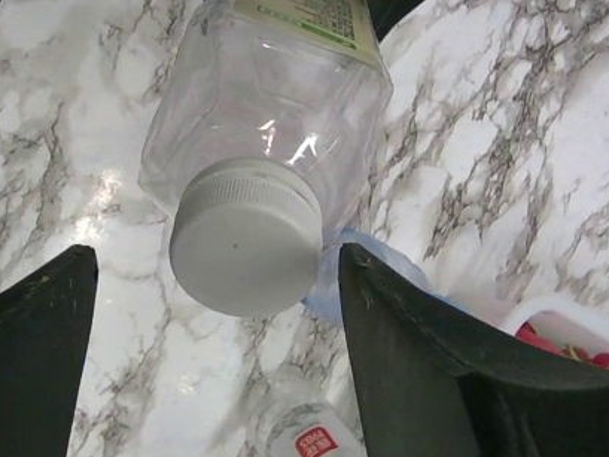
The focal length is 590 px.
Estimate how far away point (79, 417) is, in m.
0.43
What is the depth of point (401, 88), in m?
0.45
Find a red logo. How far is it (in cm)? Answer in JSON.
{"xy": [316, 442], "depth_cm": 38.4}
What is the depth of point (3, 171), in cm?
38.3
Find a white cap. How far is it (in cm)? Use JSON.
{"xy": [246, 231], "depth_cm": 14.5}
